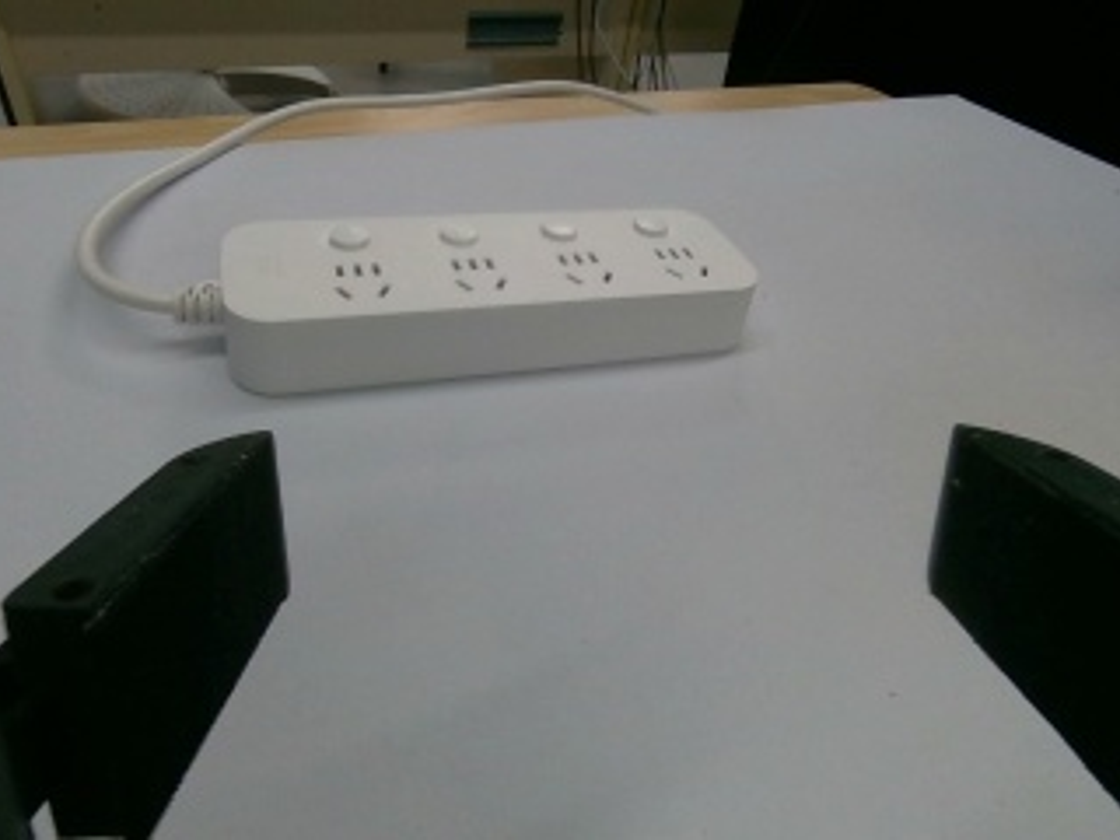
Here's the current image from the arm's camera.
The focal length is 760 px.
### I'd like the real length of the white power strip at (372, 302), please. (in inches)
around 7.5 in

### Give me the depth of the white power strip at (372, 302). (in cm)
around 25.4 cm

